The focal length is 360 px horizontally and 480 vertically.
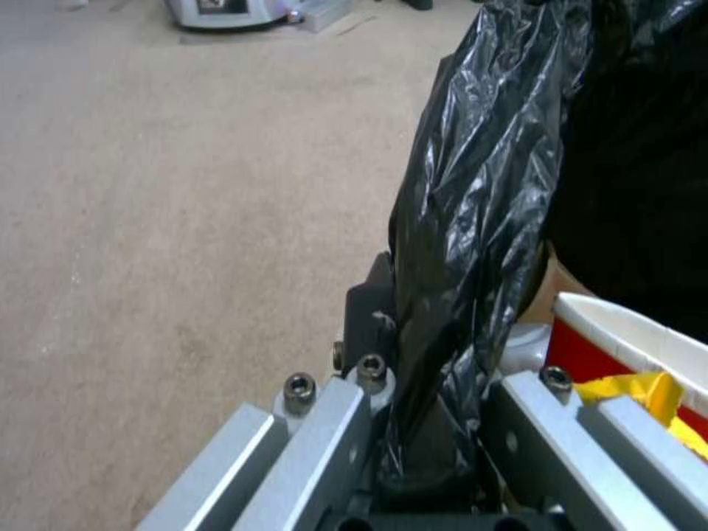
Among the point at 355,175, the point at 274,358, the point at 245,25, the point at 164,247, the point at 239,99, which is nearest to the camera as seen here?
the point at 274,358

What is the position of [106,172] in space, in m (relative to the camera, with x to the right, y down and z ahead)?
(-0.578, -0.173, 0.850)

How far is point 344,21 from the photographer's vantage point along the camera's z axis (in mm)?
1415

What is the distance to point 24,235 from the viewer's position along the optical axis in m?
0.728

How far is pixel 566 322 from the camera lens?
0.652ft

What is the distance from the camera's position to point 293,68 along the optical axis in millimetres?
1167

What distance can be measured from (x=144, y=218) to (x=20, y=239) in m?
0.238

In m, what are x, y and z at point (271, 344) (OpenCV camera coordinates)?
(-0.128, 0.089, 0.576)

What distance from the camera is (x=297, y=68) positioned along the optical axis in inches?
46.24

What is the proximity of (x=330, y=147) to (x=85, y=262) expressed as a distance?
0.545 m

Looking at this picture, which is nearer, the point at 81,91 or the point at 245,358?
the point at 245,358

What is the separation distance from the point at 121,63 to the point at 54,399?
1003mm

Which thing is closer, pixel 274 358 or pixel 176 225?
pixel 274 358

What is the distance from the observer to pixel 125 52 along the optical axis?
1254 mm

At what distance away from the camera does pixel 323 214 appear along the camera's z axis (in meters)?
0.758

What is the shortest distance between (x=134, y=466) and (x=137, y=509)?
0.154 ft

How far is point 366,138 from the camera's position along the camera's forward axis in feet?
3.048

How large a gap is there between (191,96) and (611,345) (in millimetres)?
1143

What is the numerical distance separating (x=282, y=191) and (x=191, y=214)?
0.632ft

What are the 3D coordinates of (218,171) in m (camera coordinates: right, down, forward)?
(-0.311, -0.173, 0.847)

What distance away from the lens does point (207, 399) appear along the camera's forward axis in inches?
20.74

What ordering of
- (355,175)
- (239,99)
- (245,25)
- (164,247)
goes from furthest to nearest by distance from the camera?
(245,25) > (239,99) > (355,175) > (164,247)
